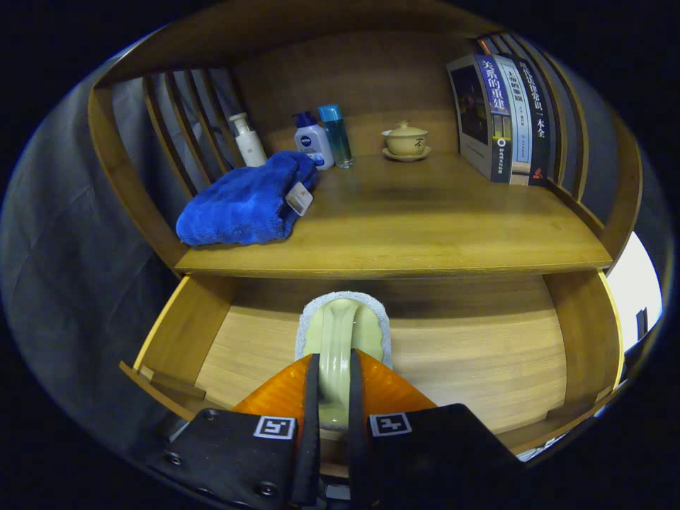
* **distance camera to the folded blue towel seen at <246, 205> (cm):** 24
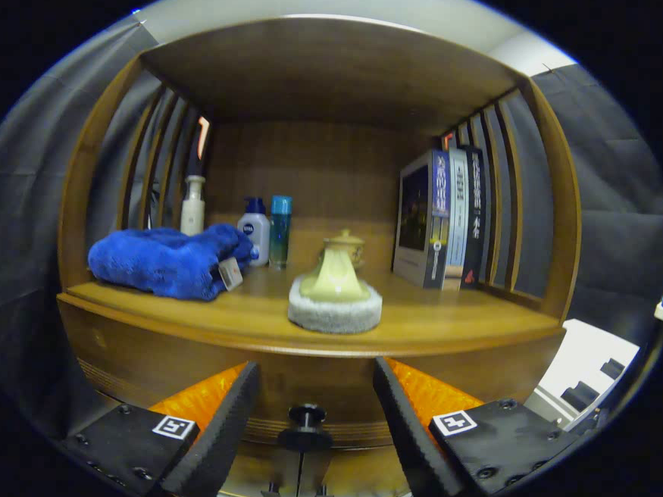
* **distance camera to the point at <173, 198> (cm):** 40
